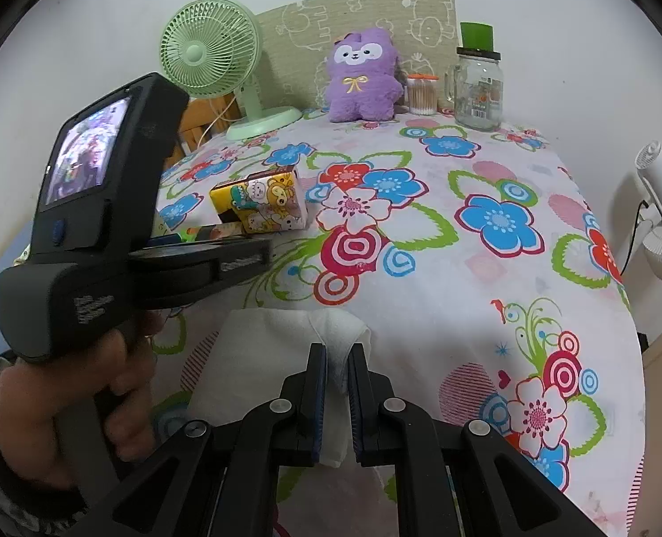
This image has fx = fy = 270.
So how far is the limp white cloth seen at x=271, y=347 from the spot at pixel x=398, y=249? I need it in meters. 0.110 m or so.
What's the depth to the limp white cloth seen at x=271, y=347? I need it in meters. 0.143 m, roughly.
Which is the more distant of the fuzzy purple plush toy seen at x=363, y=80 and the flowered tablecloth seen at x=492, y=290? Probably the fuzzy purple plush toy.
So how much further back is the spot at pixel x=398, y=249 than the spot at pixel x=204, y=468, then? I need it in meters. The spot at pixel x=398, y=249 sits 0.139 m further back.
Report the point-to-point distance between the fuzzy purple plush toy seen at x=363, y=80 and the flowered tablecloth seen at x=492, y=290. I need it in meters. About 0.413 m.
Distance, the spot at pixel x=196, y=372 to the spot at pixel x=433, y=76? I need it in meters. 0.509 m or so.
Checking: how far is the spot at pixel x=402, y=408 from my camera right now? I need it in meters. Roughly 0.074 m from the viewpoint.
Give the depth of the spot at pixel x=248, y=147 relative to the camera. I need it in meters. The camera is 0.434 m from the spot at pixel x=248, y=147.
